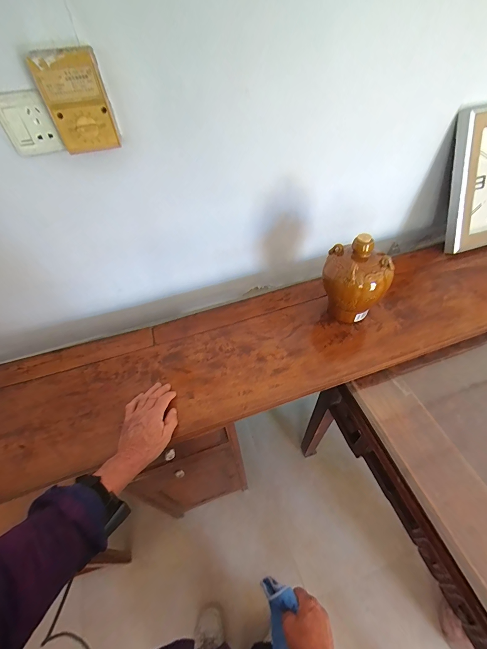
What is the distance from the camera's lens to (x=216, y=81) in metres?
0.597

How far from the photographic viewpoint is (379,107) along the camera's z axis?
2.333 feet

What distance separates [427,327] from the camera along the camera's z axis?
0.715 metres

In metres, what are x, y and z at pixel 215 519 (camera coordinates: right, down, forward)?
(-0.119, 0.830, 1.252)

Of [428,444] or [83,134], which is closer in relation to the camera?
[83,134]

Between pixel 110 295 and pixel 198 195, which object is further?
pixel 110 295

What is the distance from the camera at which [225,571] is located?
1.134 metres

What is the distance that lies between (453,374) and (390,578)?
0.921 metres

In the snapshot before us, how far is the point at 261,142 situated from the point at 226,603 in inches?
59.18

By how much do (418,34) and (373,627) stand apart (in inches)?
68.56

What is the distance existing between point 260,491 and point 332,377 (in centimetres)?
91.6

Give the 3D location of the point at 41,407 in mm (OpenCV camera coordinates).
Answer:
(-428, 176, 622)

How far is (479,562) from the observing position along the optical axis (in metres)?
0.485

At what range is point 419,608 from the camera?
3.427 ft

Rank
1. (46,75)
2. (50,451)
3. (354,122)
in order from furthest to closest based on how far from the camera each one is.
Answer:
1. (354,122)
2. (50,451)
3. (46,75)

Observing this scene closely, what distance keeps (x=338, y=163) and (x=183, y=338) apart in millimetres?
611

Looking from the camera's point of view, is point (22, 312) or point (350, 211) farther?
point (350, 211)

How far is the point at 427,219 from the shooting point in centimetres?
99.9

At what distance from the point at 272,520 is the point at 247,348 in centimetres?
95.6

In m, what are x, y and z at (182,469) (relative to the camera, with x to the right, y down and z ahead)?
(-0.161, 0.383, 0.773)

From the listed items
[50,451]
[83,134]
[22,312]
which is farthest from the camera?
[22,312]

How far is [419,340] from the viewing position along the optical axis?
69.1cm

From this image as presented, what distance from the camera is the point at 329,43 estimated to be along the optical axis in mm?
603
